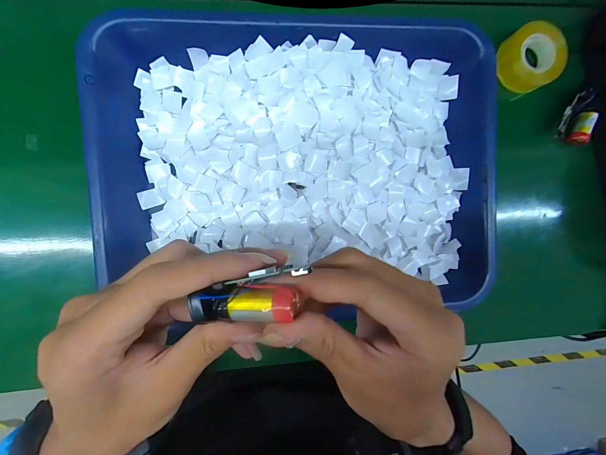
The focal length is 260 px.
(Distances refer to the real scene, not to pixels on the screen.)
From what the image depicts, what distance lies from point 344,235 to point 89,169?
0.207 m

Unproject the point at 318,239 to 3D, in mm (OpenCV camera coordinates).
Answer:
(14, 11, 232)

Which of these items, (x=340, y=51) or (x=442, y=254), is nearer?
(x=340, y=51)

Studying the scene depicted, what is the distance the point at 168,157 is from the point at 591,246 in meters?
0.473

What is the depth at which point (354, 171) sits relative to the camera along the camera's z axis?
217 mm

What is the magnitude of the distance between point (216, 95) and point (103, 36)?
0.283 feet

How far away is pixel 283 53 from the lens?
0.708 feet

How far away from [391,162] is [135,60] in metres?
0.234

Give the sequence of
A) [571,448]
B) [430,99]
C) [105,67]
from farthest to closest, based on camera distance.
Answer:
[571,448]
[430,99]
[105,67]

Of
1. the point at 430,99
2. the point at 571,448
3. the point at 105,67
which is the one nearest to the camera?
the point at 105,67

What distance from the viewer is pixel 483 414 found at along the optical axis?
26.6 centimetres

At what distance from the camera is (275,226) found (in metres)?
0.231

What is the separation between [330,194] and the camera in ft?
0.726

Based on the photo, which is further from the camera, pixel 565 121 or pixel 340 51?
pixel 565 121

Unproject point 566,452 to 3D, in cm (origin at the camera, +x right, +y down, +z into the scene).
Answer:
(128.2, 109.5, 127.1)

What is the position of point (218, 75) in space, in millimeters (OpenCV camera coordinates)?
(-72, -131, 224)

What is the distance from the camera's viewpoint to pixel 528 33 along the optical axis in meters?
0.240

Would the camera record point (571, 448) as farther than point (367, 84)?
Yes

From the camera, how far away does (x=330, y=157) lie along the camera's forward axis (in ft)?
0.725

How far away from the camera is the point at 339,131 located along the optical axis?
21.8 cm

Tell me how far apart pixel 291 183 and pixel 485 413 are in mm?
306

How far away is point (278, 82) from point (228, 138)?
0.063m

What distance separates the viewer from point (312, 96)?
0.711 feet
